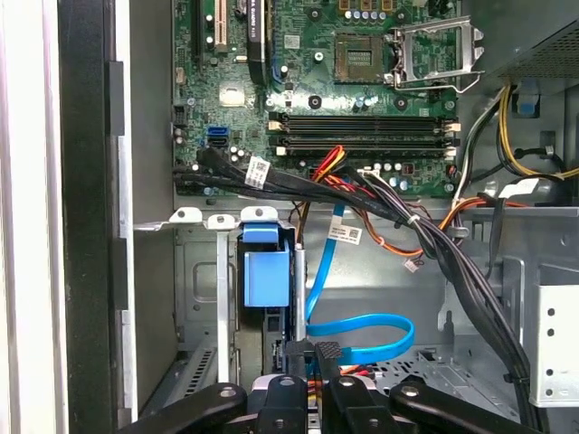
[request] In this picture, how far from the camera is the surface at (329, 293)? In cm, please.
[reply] Close to 33.0cm.
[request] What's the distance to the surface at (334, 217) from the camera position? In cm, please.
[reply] I'd say 26.8cm.
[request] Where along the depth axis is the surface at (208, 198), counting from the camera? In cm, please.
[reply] 31.4cm from the camera.
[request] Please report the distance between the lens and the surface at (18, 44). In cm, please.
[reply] Looks like 14.1cm.
